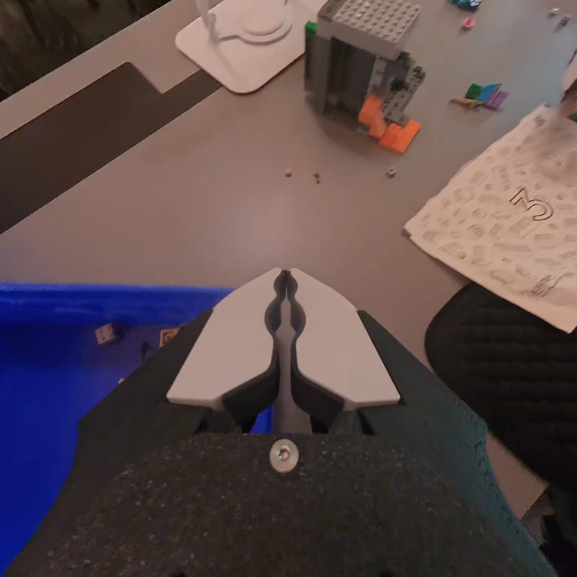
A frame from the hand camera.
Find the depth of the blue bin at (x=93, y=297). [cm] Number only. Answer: 17.3
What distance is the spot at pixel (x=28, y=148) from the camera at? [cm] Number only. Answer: 32.2
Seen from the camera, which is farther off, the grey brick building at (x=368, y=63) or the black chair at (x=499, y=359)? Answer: grey brick building
